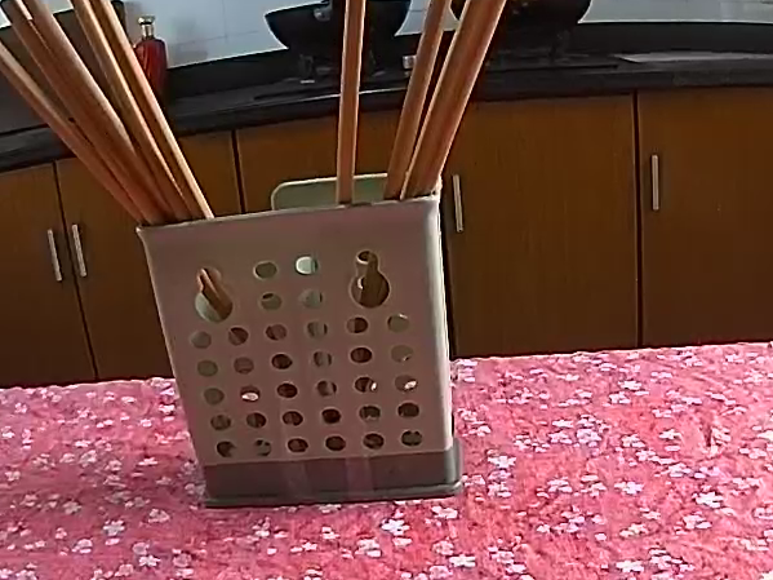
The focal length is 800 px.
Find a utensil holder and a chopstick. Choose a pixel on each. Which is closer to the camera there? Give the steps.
Utensil holder: pixel (316, 394), depth ≈ 35.0 cm
Chopstick: pixel (417, 97), depth ≈ 28.5 cm
Compare the depths: 28.5 < 35.0
Answer: chopstick
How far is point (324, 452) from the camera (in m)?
0.363
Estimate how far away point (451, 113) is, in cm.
28.9
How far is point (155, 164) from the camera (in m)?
0.299
